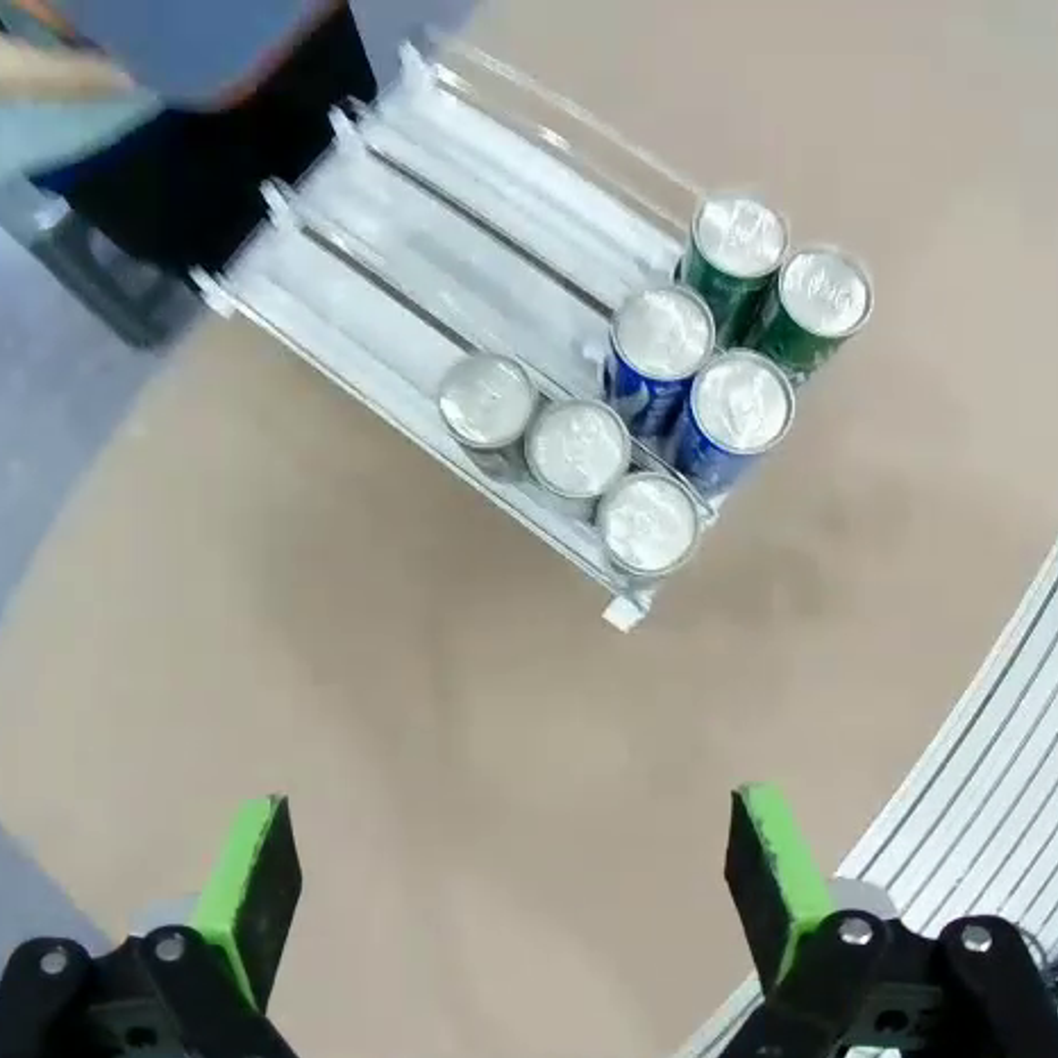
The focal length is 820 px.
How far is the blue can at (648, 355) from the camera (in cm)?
40.6
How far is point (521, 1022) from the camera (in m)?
0.51
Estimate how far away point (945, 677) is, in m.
0.51
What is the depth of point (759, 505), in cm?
52.4
